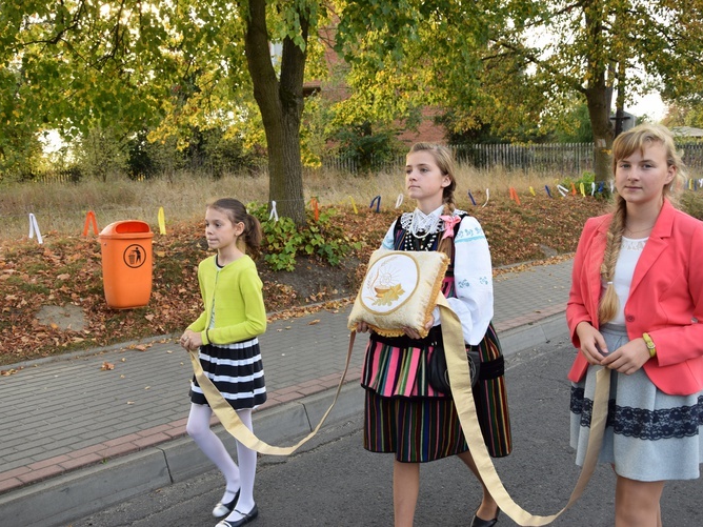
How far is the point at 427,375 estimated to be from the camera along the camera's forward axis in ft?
10.0

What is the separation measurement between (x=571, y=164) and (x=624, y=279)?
2635 centimetres

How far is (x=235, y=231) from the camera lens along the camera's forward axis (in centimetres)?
376

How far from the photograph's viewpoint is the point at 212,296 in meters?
3.76

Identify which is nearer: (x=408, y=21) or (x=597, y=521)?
(x=597, y=521)

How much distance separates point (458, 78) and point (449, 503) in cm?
992

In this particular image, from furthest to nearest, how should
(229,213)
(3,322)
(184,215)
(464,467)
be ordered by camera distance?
(184,215) → (3,322) → (464,467) → (229,213)

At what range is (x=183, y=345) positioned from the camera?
3.63 m

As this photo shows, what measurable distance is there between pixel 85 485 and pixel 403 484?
6.90 ft

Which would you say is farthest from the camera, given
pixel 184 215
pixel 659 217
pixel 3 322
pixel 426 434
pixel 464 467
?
pixel 184 215

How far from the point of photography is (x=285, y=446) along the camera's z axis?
204 inches

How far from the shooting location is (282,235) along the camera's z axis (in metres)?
10.5

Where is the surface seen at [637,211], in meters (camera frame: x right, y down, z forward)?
(1.08, -0.20, 2.66)

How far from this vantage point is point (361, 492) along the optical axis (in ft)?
14.1

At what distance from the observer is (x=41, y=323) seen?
769cm

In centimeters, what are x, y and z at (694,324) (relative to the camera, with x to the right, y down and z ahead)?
(122, 22, 250)

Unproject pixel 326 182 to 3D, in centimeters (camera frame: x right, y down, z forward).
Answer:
(-72, -237, 2055)

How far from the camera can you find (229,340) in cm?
362

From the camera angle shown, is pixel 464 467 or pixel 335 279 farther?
pixel 335 279

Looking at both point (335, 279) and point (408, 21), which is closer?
point (408, 21)

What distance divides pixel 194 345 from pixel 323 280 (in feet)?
22.0

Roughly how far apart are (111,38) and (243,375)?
8.96 m

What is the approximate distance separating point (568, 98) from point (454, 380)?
20331mm
